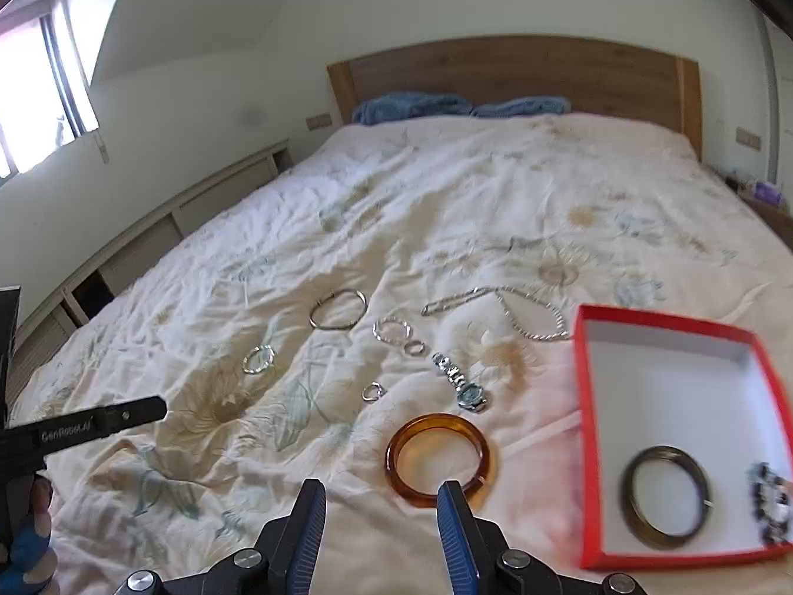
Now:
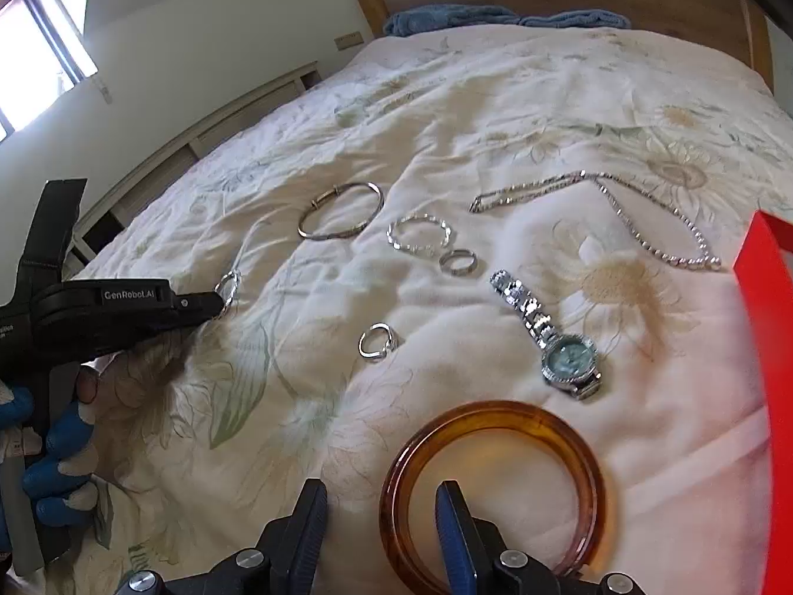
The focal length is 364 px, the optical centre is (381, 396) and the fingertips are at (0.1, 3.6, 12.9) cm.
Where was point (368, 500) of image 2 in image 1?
[377, 461]
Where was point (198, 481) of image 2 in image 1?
[272, 468]
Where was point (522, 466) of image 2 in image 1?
[450, 444]
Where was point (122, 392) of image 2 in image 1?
[186, 421]
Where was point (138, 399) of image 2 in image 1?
[199, 426]
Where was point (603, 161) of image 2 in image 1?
[505, 276]
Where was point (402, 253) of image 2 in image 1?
[382, 342]
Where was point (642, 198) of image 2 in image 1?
[526, 300]
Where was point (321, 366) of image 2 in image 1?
[342, 405]
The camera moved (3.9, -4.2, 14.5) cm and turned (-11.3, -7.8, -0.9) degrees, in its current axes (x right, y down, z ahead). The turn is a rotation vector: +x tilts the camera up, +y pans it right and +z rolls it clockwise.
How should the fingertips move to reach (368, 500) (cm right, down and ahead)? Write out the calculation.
In image 1: (377, 461)
Lens distortion: small
Without the rotation = (377, 461) rotated by (11.3, 7.8, 0.9) degrees = (426, 389)
Disparity in y = 389 − 500 = -111 px
Pixels from centre = 389 − 396 = -7 px
Depth = (focal length × move down − pixels from centre × move ahead) / disparity = (364 × (-4.2) − (-7) × 14.5) / (-111) = (-1528.8 − (-101.5)) / (-111) = -1427.3 / (-111) = 12.9 cm
Right of the camera = (x − centre x) × depth / focal length = (368 − 381) × 12.9 / 364 = -0.5 cm
Down from the camera = (y − centre y) × depth / focal length = (500 − 396) × 12.9 / 364 = 3.7 cm
Offset = (right, down, depth) − fingertips = (-0.5, 3.7, 12.9) − (0.1, 3.6, 12.9) = (-0.6, 0.1, 0.0) cm
Between the fingers? yes
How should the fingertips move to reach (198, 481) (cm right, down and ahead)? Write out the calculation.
In image 1: (272, 468)
Lens distortion: too large to triangulate
Depth by eye ≈ 15.6 cm
Right of the camera ≈ -8.8 cm
Down from the camera ≈ 4.1 cm
Offset = (right, down, depth) − fingertips = (-8.8, 4.1, 15.6) − (0.1, 3.6, 12.9) = (-8.9, 0.5, 2.7) cm
Between the fingers? no
